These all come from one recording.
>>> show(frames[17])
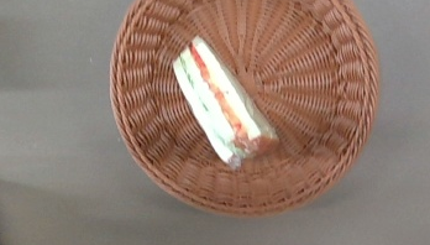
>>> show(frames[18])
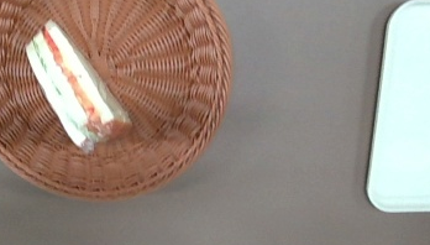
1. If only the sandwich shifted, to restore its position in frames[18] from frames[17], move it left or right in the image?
Left
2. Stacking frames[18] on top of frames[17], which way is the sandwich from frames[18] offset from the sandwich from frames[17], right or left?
Left
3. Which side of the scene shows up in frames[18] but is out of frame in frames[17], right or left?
Right
